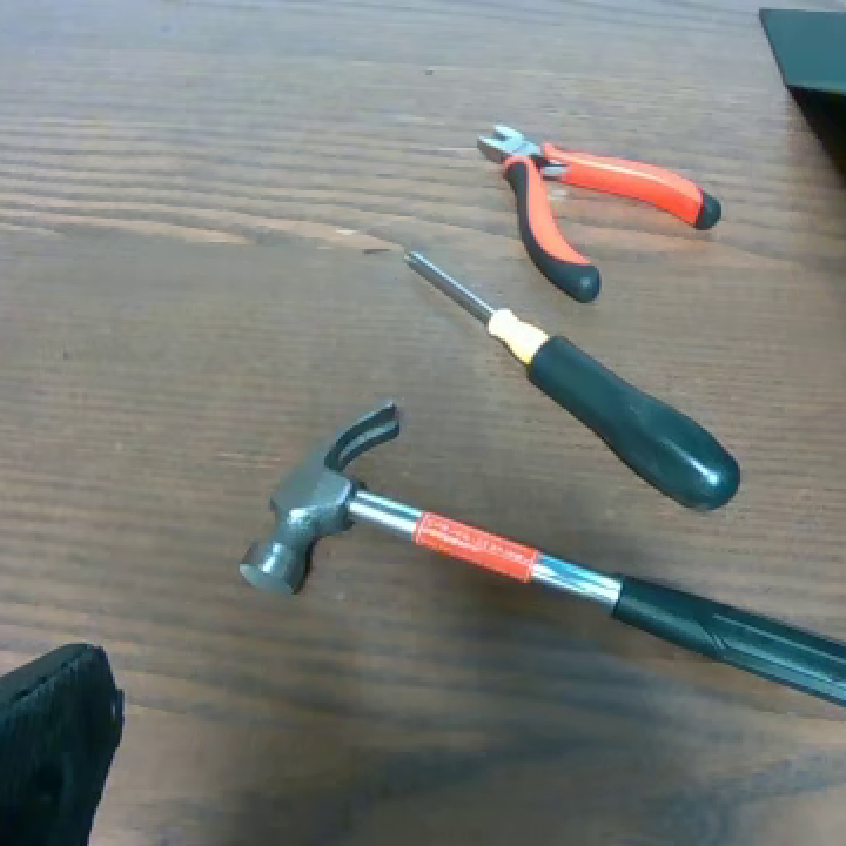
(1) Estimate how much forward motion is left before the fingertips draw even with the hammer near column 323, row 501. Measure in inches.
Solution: Approx. 4.5 inches
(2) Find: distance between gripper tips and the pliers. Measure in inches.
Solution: Approx. 10.6 inches
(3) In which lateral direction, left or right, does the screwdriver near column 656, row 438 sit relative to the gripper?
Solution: Right
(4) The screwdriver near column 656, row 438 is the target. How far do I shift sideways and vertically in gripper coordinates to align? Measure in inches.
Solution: Right 2.0 inches and down 1.3 inches
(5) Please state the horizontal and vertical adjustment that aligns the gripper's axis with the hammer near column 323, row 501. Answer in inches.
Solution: Left 1.9 inches and down 1.7 inches
